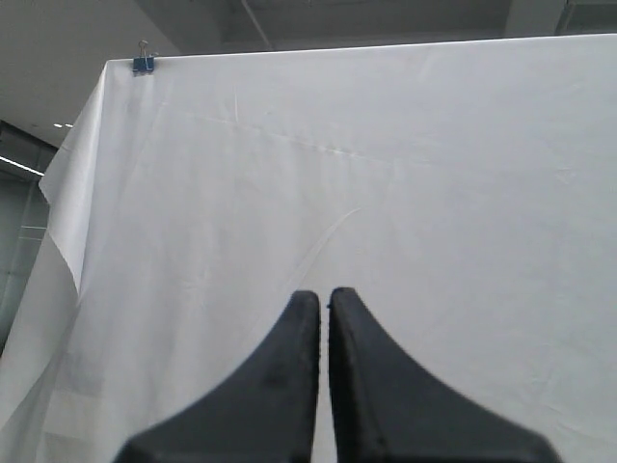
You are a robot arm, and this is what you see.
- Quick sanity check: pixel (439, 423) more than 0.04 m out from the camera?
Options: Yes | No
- Yes
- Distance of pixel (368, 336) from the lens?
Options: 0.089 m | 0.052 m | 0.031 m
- 0.089 m
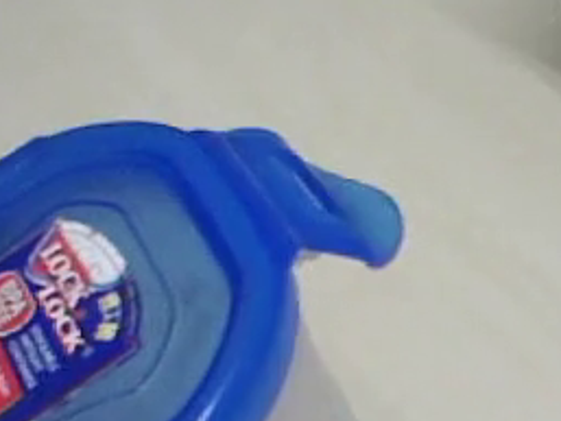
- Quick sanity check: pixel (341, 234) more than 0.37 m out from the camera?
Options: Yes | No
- No
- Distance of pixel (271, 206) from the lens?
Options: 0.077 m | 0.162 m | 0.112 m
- 0.162 m
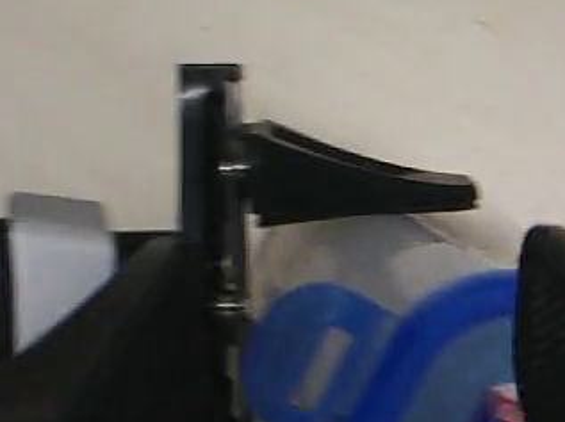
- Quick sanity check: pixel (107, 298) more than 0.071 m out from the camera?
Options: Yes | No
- Yes
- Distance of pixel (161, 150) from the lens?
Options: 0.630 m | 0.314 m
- 0.314 m
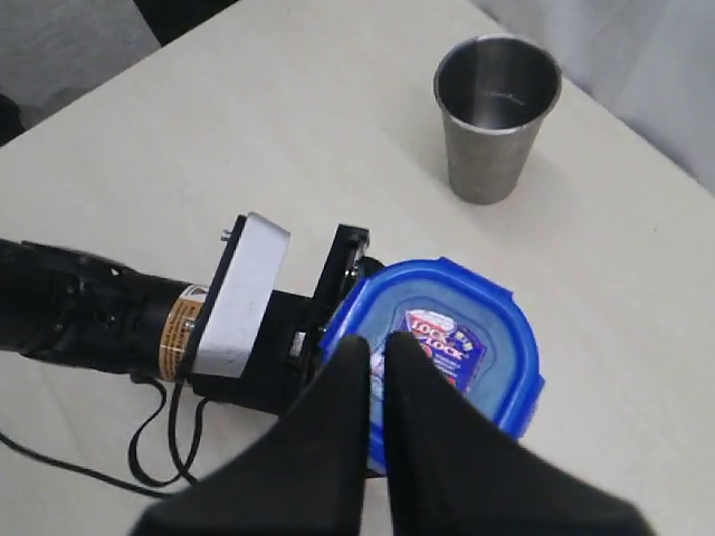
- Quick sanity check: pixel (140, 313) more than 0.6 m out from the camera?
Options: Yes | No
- No
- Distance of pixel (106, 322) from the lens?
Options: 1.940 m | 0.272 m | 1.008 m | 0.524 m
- 0.272 m
